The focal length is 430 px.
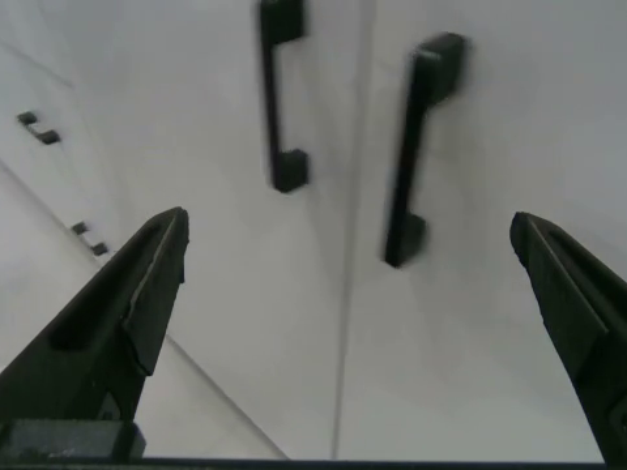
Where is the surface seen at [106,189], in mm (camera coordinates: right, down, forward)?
(-277, -60, 576)

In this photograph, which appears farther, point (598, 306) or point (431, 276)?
point (431, 276)

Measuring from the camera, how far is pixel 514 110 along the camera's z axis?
0.516ft

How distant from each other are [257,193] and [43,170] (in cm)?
70.1

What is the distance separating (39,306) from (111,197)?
0.521 metres

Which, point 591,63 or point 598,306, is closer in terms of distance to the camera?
point 598,306

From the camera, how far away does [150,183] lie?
1.475 ft

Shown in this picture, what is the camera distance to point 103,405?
7.8 centimetres

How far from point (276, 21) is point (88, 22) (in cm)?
26.4

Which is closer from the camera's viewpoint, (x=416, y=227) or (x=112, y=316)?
(x=112, y=316)

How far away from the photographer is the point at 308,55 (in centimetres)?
21.4

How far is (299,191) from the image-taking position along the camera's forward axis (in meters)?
0.274

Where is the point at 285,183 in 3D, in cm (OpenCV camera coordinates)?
(-1.6, -3.0, 24.8)

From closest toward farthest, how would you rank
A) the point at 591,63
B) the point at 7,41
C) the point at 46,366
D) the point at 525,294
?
the point at 46,366
the point at 591,63
the point at 525,294
the point at 7,41

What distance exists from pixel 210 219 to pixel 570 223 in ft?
0.968

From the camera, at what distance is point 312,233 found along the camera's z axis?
0.939 feet

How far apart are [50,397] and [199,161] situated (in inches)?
11.72

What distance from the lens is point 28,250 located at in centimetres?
107.1

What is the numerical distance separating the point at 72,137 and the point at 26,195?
2.720 ft

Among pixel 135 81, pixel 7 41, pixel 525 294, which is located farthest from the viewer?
pixel 7 41

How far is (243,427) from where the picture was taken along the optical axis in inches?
28.84

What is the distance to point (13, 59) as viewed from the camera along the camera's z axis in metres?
0.594

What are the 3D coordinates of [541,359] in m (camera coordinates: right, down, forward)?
(0.110, 0.061, 0.205)
